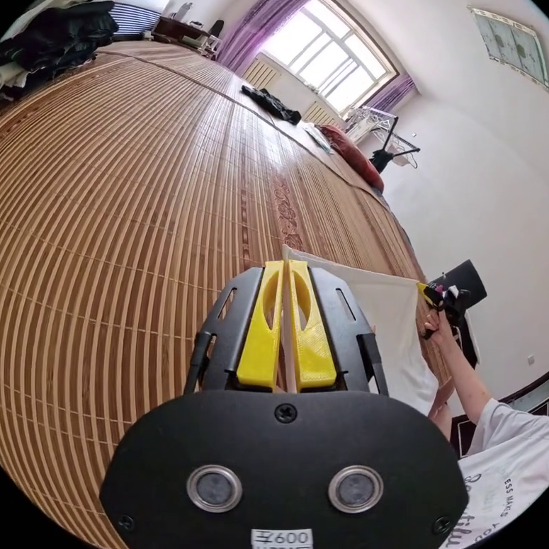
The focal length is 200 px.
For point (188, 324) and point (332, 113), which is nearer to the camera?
point (188, 324)

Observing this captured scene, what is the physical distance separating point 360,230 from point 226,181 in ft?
2.00

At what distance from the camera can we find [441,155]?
232.3 centimetres

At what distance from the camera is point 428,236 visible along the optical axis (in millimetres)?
2586

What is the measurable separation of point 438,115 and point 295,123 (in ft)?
12.13

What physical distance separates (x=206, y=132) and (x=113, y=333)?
51.6cm

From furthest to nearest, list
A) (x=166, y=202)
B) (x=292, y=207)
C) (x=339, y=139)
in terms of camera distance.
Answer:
(x=339, y=139)
(x=292, y=207)
(x=166, y=202)

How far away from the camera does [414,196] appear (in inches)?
109.76

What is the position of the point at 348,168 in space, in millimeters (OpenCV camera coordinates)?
(533, -757, 1259)

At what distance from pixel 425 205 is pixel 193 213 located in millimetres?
3684

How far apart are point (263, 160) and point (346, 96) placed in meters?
4.26

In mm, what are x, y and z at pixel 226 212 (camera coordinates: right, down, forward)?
(-89, -112, 352)

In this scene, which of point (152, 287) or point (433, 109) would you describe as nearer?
point (152, 287)

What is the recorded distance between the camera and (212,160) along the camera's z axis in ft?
1.31

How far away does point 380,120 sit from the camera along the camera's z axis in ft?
7.52

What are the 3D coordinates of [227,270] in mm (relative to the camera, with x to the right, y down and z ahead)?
(-70, -5, 296)

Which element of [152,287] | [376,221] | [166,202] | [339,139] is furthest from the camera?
[339,139]

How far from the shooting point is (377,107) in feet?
9.23

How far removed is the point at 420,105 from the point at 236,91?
171.02 inches

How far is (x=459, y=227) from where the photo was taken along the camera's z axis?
7.158 ft

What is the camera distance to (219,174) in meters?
0.39

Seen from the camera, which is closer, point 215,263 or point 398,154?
point 215,263

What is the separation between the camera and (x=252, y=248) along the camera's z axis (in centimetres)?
35.3
